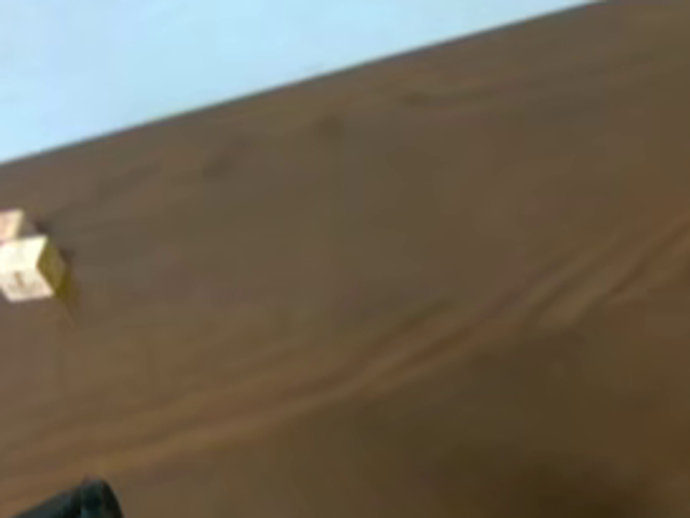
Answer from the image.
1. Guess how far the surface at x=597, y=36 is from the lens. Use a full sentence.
As far as I can tell, the surface at x=597, y=36 is 69.7 centimeters from the camera.
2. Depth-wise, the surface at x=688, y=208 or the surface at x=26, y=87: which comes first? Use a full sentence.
In the depth comparison of the surface at x=688, y=208 and the surface at x=26, y=87, the closer one is the surface at x=688, y=208.
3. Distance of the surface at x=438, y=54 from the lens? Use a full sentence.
Measured from the camera, the surface at x=438, y=54 is 72.4 centimeters away.
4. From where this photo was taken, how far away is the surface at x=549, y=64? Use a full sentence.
From the lens, the surface at x=549, y=64 is about 67.9 centimeters away.
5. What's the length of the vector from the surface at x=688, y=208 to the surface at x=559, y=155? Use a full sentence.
A straight line from the surface at x=688, y=208 to the surface at x=559, y=155 would be 10.8 centimeters long.
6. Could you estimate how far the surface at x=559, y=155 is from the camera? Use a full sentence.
The camera sees the surface at x=559, y=155 at a depth of 59.2 centimeters.
